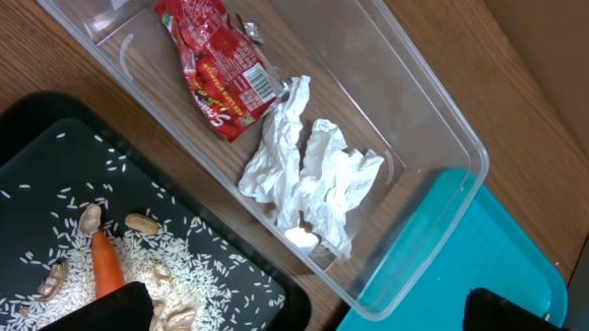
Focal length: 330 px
> If the hand keeps moving straight where it points, how far until the fingertips are level with the carrot at column 108, row 273? Answer in inches.
4.7
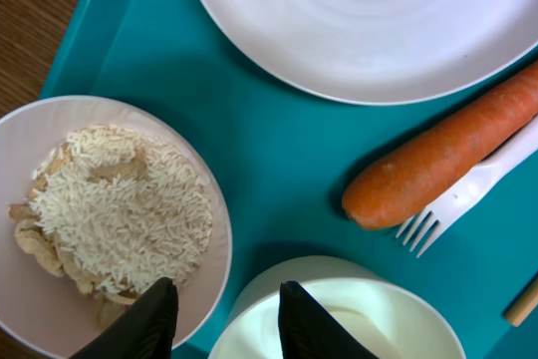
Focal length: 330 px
> If the hand keeps moving straight where it points, how far until the fingertips are level with the plate at column 364, row 51? Answer in inches.
3.8
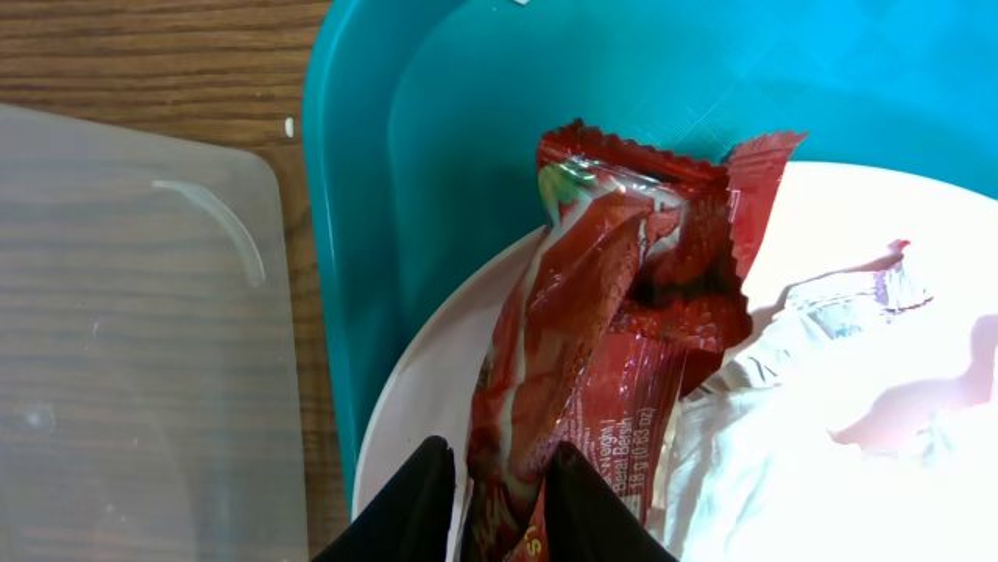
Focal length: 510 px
> If the hand keeps moving straight where it points, how far until the fingertips are level with the round white plate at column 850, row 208? Answer in inches.
1.0
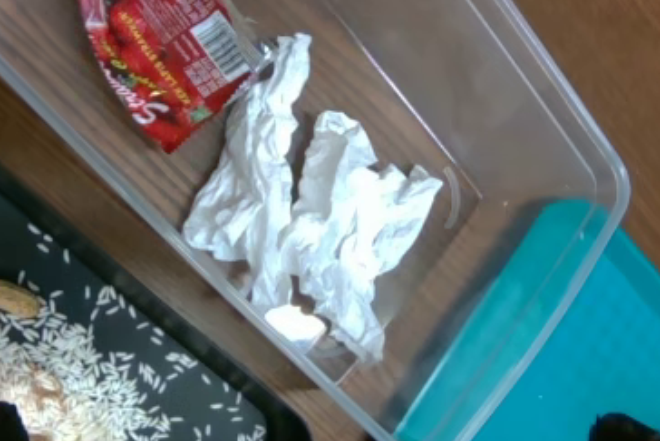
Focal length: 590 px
> If the hand keeps moving straight where it points, how far until the fingertips are level with the red snack wrapper? Answer in inches.
8.7
